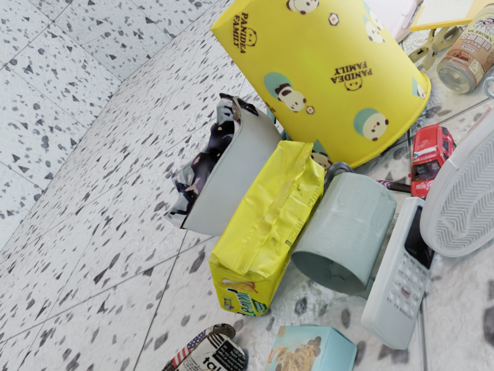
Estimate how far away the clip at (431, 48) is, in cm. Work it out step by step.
Edges: (458, 26), (421, 66)
True size ≈ 8.6 cm
Size in pixels = √((458 − 421)² + (66 − 26)²) = 54 px
Focal length ≈ 470 px
Distance from the camera = focal length × true size ÷ size in pixels = 470 × 8.6 ÷ 54 = 74.9 cm
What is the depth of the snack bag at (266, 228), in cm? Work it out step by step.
Edges: (305, 143), (225, 310)
True size ≈ 22.1 cm
Size in pixels = √((305 − 225)² + (310 − 143)²) = 185 px
Distance from the camera = focal length × true size ÷ size in pixels = 470 × 22.1 ÷ 185 = 56.1 cm
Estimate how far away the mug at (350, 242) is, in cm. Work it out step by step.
Edges: (376, 181), (323, 286)
True size ≈ 12.5 cm
Size in pixels = √((376 − 323)² + (286 − 181)²) = 118 px
Distance from the camera = focal length × true size ÷ size in pixels = 470 × 12.5 ÷ 118 = 49.8 cm
